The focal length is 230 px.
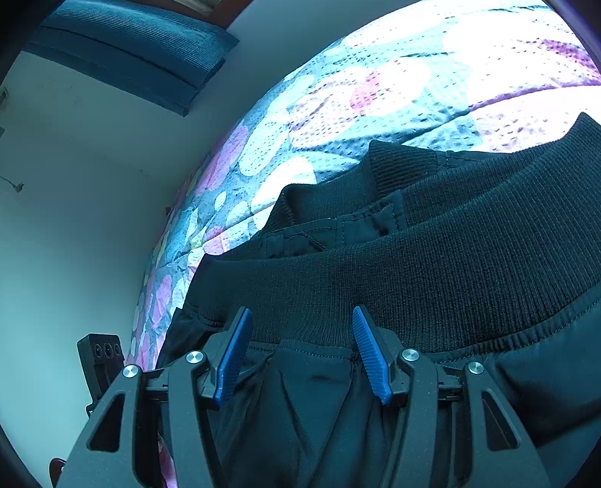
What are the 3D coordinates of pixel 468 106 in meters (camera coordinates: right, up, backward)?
(0.112, 0.094, -0.106)

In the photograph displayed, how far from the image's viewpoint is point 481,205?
8.4 centimetres

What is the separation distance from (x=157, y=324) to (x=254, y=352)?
0.372 meters

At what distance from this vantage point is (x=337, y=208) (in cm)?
16.4

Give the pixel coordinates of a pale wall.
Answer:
[73,188]

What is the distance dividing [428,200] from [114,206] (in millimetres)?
1206

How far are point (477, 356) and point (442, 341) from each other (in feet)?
0.063

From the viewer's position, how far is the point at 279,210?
0.198 m

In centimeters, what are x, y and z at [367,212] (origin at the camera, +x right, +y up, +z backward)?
(4.1, 2.0, -14.1)

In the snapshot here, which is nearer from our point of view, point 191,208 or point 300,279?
point 300,279

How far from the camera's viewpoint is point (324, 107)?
9.12 inches

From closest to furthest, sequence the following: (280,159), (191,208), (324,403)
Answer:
(324,403) → (280,159) → (191,208)

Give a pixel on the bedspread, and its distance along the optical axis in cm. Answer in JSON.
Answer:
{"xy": [357, 93], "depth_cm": 19.5}

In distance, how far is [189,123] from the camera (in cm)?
67.7

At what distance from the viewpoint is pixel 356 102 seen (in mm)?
193

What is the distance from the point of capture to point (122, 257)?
847 mm

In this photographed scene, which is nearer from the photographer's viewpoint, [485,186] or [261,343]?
[485,186]

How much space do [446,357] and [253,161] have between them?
322mm

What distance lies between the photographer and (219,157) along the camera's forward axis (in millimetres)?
485
